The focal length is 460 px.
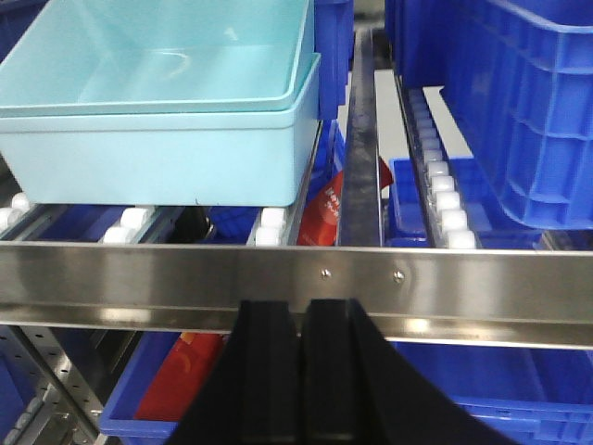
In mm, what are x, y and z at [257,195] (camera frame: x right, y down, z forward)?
(-39, -12, 449)

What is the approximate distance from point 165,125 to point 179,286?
0.144m

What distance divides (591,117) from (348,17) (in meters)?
0.397

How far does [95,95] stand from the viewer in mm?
552

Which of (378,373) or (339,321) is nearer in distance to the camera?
(378,373)

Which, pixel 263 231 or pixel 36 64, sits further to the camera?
pixel 36 64

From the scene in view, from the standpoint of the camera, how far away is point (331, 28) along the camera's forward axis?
59.8 cm

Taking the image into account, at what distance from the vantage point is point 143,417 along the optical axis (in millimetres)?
756

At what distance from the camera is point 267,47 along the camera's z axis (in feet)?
1.924

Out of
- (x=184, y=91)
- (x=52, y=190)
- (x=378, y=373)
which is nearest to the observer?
(x=378, y=373)

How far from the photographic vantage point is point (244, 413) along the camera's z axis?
0.076 metres

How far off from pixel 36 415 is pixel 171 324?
603 mm

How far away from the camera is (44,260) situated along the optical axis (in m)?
0.391

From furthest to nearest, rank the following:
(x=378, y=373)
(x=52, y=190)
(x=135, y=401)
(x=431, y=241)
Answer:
(x=135, y=401) → (x=52, y=190) → (x=431, y=241) → (x=378, y=373)

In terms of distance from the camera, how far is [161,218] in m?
0.480

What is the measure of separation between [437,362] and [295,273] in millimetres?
591

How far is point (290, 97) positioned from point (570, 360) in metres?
0.717

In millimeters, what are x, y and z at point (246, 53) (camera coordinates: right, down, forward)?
(-64, -197, 586)

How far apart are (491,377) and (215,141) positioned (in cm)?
69.8

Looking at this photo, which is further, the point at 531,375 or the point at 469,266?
the point at 531,375

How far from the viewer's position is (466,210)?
421 mm

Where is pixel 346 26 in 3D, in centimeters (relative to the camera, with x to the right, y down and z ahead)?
(6.9, -25.2, 64.0)

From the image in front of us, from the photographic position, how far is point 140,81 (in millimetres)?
570
